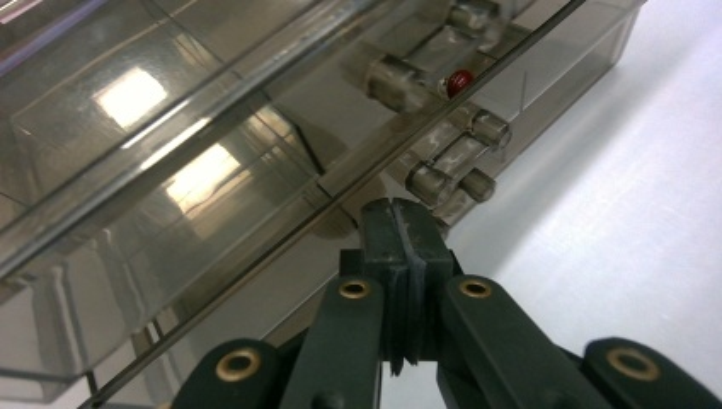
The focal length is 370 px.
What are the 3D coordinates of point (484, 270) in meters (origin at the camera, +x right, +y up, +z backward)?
(0.048, -0.025, -0.143)

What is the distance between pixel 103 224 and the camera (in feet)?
0.206

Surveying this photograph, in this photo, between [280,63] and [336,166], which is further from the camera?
[336,166]

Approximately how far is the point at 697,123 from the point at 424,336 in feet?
0.535

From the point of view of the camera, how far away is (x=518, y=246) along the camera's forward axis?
145 millimetres

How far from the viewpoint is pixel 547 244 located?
0.142m

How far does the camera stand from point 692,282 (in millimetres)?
124

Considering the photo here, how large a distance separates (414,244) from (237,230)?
0.134 ft

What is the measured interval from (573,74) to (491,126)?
0.241 feet

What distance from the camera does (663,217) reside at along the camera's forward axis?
0.449 ft

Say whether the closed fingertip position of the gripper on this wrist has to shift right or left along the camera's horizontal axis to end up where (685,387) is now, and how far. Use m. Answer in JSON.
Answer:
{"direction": "right", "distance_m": 0.034}

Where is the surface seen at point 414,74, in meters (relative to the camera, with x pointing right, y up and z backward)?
(0.011, 0.028, -0.079)

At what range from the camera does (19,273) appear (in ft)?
0.194

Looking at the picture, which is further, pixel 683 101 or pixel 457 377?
pixel 683 101

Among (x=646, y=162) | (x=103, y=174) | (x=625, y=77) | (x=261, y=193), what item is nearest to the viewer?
(x=103, y=174)

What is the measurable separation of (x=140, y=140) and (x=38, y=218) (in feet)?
0.065

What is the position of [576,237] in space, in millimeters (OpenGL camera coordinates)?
(83, -13, -141)

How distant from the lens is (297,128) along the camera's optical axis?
0.077m

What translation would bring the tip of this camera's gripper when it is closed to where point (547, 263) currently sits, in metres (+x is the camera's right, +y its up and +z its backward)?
(0.061, -0.015, -0.025)

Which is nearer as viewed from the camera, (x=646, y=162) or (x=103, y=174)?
(x=103, y=174)

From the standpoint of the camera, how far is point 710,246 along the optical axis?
128 mm

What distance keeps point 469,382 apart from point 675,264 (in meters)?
0.115

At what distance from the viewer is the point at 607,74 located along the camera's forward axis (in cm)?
17.8

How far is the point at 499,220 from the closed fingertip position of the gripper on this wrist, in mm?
61

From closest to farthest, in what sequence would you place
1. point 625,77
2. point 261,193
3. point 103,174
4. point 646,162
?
point 103,174 → point 261,193 → point 646,162 → point 625,77

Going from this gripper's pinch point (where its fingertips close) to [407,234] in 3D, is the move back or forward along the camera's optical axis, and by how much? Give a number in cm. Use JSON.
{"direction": "back", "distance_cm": 3.2}

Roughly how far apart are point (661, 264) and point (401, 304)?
11.2cm
